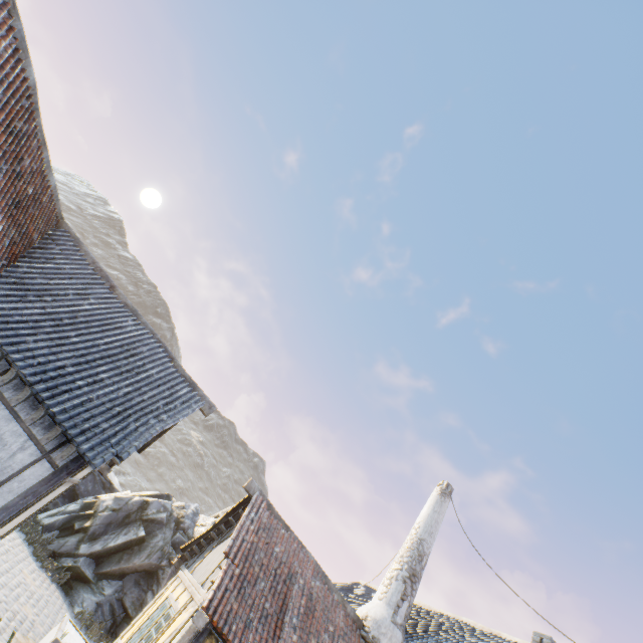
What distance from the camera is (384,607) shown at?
10758 mm

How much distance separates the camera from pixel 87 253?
33.4ft

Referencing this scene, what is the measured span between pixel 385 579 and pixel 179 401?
32.1ft

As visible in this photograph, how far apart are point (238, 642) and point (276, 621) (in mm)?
1559

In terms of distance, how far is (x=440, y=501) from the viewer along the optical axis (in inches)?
537

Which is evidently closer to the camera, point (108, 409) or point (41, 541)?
point (108, 409)

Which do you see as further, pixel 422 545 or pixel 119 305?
pixel 422 545

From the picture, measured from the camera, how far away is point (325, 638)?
29.6 ft

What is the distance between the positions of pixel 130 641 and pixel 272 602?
3829mm

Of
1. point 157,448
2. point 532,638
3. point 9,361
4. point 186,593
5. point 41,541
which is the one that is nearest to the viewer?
point 9,361

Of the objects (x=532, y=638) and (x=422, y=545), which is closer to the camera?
(x=532, y=638)

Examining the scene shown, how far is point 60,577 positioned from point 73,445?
950 cm

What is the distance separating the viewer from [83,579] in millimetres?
12336

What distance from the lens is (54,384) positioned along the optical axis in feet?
21.9

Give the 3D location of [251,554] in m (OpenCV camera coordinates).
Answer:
(-1.89, 6.28, 8.68)

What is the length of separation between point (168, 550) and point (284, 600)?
833cm

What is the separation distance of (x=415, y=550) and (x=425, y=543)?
52 centimetres

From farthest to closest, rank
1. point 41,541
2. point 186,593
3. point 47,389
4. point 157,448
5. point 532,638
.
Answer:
point 157,448 > point 41,541 > point 532,638 > point 186,593 > point 47,389

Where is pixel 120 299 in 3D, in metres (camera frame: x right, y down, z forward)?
(-6.30, -0.68, 10.05)

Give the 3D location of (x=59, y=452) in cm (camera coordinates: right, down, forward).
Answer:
(-555, 278, 682)

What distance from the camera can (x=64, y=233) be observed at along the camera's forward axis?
10.0 meters

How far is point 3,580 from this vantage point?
28.0ft

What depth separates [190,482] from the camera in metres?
70.1
